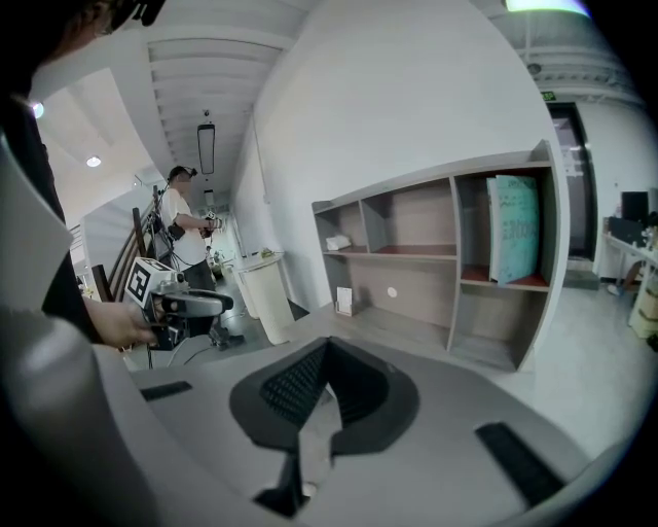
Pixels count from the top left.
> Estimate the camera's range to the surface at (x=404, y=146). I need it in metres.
Approximately 0.451 m.
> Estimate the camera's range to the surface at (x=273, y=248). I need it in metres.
Approximately 1.815 m.
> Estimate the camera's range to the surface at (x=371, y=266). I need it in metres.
Approximately 0.759 m.
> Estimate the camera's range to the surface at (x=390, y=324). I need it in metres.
Approximately 0.649 m.
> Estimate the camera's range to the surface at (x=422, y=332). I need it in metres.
Approximately 0.547 m.
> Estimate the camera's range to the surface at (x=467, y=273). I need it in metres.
Approximately 0.371 m.
